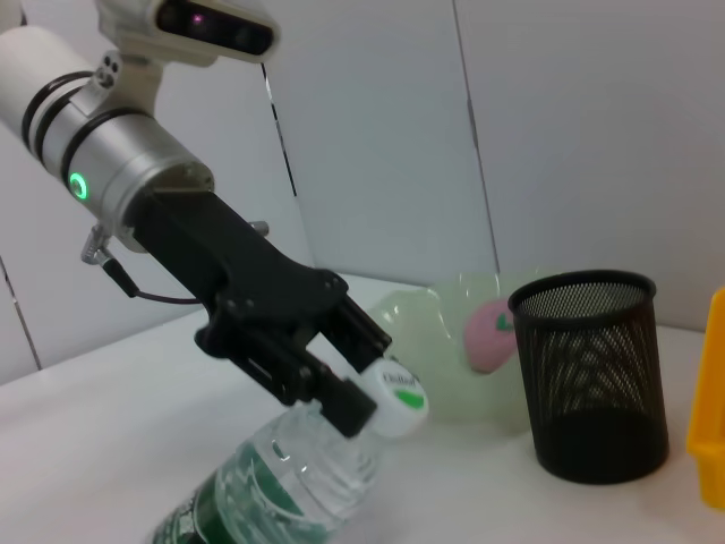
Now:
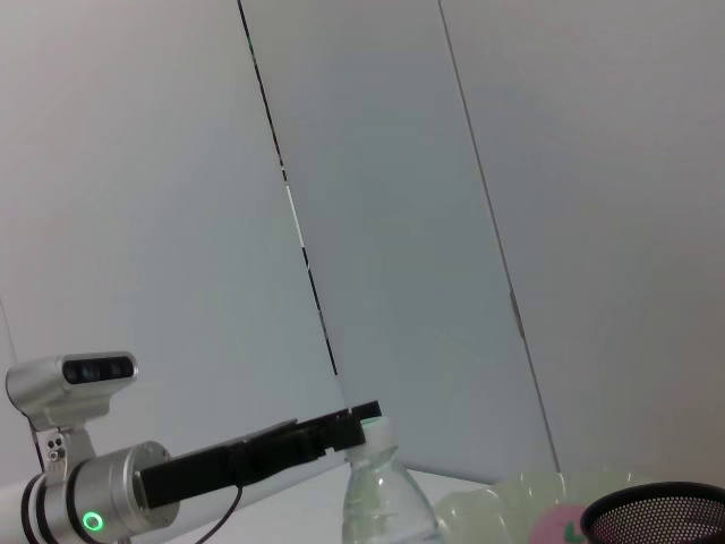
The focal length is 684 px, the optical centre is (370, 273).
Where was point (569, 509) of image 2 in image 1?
[501, 304]
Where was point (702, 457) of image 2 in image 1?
[628, 260]
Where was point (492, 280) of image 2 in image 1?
[447, 91]
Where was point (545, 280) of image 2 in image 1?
[499, 90]
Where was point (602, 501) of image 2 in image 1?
[531, 285]
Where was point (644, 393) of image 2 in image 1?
[582, 202]
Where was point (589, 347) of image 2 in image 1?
[536, 158]
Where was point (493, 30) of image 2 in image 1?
out of view
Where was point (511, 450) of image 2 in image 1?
[454, 260]
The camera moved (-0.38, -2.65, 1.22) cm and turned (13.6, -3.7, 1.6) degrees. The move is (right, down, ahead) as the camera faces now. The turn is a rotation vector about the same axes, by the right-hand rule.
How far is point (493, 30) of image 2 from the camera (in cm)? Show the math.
In image 1: out of view, so can't triangulate
Depth ≈ 63.6 cm
